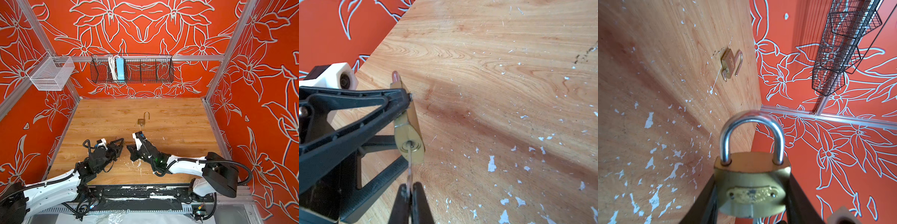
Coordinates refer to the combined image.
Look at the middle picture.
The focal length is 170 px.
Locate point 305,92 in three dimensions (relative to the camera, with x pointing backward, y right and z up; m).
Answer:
(-0.101, -0.101, 0.012)

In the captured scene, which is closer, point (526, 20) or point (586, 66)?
point (586, 66)

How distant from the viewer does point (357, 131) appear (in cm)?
8.7

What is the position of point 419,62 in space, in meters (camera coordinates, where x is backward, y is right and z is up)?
(-0.406, -0.073, 0.114)

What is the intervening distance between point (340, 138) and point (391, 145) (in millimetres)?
70

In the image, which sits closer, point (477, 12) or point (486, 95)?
point (486, 95)

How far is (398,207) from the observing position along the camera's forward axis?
0.075 meters

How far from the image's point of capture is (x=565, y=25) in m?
0.312

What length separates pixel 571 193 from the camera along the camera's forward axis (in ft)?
0.687

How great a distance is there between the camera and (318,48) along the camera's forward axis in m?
0.441

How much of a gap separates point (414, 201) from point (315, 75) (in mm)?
159

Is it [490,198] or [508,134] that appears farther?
[508,134]

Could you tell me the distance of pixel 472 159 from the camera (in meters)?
0.255

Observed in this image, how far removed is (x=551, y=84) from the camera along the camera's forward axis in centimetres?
27.2

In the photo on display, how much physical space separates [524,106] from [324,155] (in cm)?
25.3

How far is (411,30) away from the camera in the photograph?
0.501 m

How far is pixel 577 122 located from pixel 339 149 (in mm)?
255
